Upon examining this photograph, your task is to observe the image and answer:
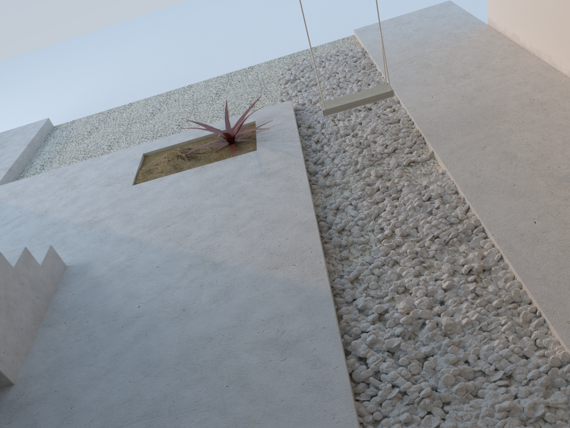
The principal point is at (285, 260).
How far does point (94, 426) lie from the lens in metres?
2.12

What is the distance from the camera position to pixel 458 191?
9.26 feet

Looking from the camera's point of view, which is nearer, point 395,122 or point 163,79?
point 395,122

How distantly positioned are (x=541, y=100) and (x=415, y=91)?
950 mm

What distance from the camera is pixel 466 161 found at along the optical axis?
2.97 meters

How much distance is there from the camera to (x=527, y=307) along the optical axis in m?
2.10

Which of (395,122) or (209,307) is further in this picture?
(395,122)

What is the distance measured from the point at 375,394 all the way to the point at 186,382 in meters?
0.82

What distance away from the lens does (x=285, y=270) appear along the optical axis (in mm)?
2561

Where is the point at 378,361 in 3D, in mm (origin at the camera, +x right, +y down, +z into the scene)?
(388, 417, 2035)

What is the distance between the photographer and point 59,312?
282 cm

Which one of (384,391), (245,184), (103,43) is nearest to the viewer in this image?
(384,391)

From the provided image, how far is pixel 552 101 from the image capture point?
323 cm

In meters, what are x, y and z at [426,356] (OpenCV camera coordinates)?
(0.59, 0.41, 2.07)

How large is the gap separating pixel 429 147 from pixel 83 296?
238cm

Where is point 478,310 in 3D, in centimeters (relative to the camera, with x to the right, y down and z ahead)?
(84, 22, 213)

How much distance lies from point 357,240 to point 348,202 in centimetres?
38

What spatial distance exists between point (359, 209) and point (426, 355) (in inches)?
46.3

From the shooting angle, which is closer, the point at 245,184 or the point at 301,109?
the point at 245,184

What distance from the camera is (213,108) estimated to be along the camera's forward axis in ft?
16.2

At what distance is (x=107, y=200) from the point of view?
3.76 meters

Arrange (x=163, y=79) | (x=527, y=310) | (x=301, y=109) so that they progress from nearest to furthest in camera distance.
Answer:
1. (x=527, y=310)
2. (x=301, y=109)
3. (x=163, y=79)

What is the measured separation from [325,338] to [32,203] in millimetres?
3099
